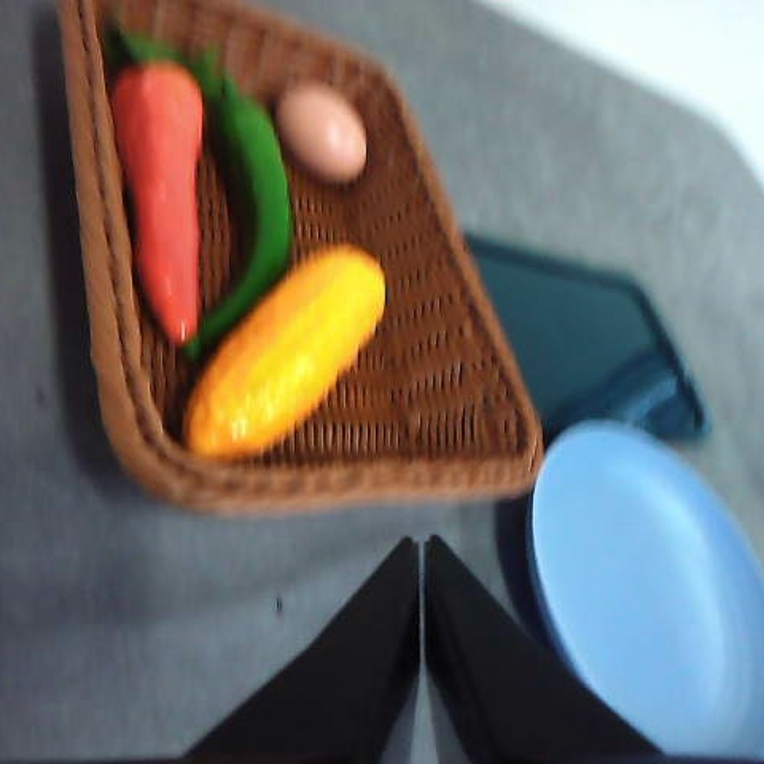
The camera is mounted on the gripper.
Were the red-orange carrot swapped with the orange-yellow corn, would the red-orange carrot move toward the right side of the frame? yes
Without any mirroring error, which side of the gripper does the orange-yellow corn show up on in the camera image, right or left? left
